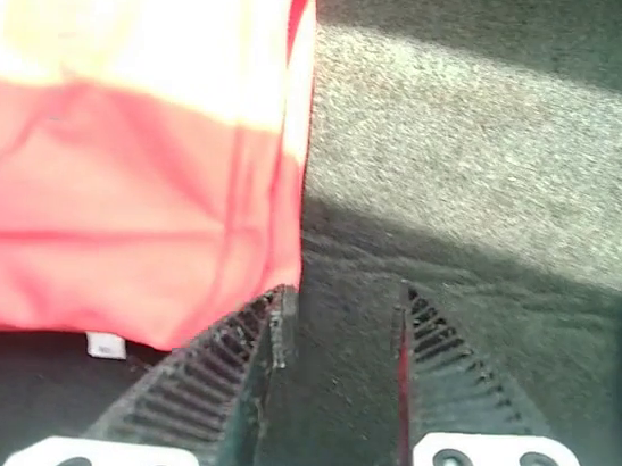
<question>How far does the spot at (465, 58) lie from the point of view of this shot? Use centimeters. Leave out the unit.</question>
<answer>22</answer>
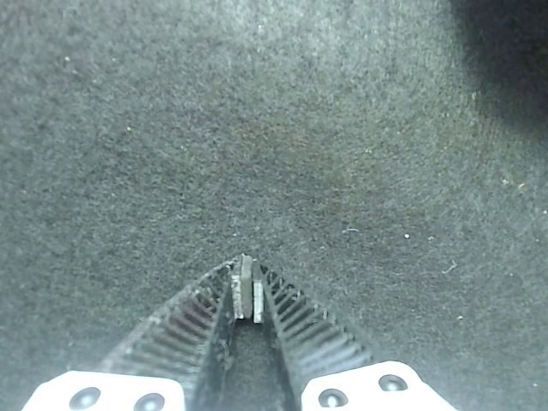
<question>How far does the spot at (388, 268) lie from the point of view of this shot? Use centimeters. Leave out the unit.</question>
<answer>13</answer>
